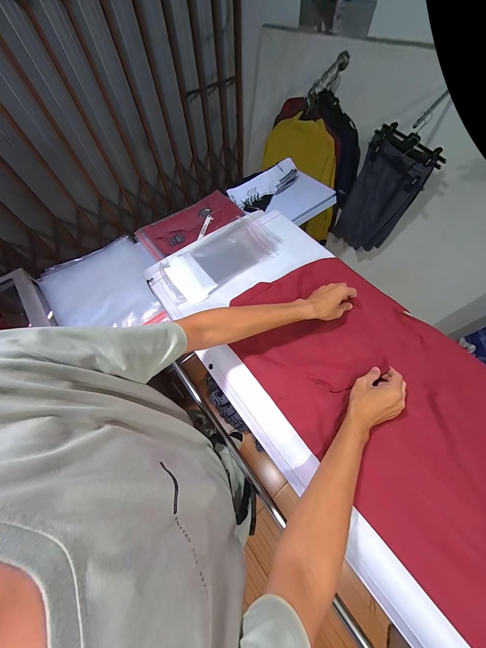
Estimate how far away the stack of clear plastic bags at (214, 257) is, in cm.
65.3
